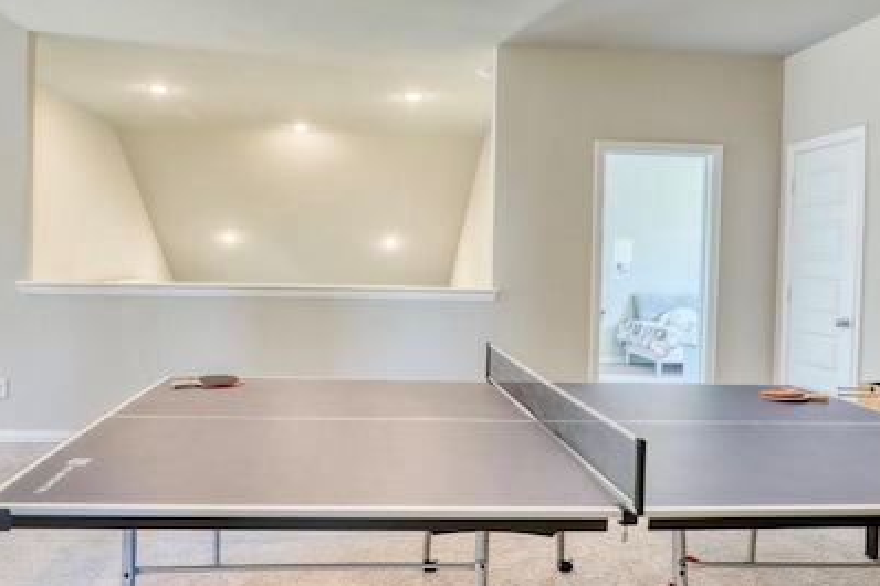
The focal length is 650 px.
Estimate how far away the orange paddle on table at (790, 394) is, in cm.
217.7
